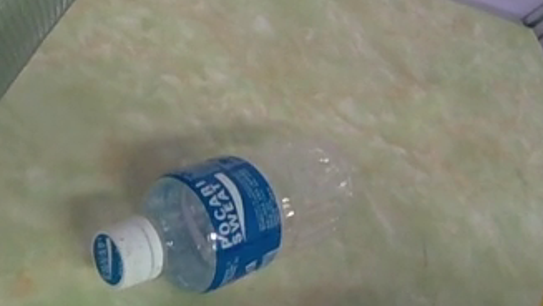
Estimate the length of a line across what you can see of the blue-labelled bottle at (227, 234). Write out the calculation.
Physical span ≈ 5.9 cm
Endpoints: (204, 163), (241, 277)
Span in the image = sqrt((241 - 204)^2 + (277 - 163)^2) = 120 px
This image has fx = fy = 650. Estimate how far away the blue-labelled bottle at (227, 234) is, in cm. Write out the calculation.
Distance from the camera = focal length * physical span / span in the image = 650 * 5.9 / 120 = 32.0 cm
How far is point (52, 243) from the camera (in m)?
0.33
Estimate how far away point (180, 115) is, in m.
0.43
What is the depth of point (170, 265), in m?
0.33
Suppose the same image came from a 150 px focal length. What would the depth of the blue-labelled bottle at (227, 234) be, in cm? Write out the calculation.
Distance from the camera = focal length * physical span / span in the image = 150 * 5.9 / 120 = 7.4 cm
